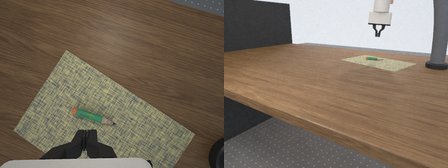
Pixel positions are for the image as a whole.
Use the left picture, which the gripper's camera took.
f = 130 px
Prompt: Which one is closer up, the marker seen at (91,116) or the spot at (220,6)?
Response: The marker seen at (91,116).

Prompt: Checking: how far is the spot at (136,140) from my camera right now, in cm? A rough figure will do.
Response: 27 cm.

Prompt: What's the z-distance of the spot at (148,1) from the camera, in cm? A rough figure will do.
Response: 28 cm.

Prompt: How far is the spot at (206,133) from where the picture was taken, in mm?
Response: 270 mm.

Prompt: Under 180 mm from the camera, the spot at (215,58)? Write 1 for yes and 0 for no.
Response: 0

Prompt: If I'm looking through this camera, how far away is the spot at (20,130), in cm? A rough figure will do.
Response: 27 cm.

